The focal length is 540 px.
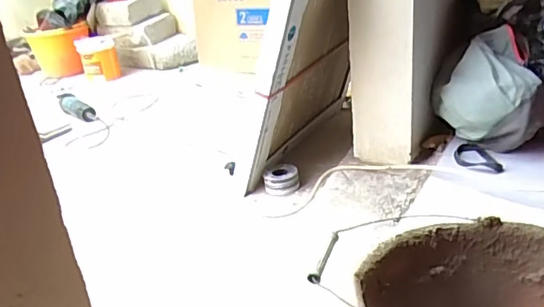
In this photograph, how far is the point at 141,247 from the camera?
167.6 centimetres

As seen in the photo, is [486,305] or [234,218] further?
[234,218]

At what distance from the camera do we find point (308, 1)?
1.171 metres

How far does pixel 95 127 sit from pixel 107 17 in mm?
940

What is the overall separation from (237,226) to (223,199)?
0.371 ft

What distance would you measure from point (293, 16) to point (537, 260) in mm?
696

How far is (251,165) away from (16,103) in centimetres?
98.6

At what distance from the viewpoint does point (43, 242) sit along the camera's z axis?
1.391ft

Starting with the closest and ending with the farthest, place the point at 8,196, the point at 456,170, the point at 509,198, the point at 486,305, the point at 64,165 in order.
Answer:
the point at 8,196
the point at 486,305
the point at 509,198
the point at 456,170
the point at 64,165

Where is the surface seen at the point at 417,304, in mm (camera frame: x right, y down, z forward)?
(185, 192, 673)

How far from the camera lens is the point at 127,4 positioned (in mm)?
2645

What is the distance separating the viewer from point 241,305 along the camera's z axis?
127.5cm

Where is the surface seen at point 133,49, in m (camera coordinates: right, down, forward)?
(-0.674, -0.500, 2.647)

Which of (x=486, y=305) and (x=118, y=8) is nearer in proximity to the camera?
(x=486, y=305)

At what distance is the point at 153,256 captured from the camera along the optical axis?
1601 mm

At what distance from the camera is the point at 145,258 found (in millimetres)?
1650

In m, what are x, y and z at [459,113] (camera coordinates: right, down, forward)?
(0.426, -0.089, 1.218)

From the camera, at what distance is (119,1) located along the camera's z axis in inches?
103.61

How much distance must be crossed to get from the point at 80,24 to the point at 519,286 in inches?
96.12

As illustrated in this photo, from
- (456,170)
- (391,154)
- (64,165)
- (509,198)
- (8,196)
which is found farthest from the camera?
(64,165)

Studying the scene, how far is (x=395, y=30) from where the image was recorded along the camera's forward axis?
1.170 metres

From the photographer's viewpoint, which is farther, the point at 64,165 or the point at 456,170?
the point at 64,165

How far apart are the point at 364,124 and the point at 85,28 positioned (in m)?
1.811
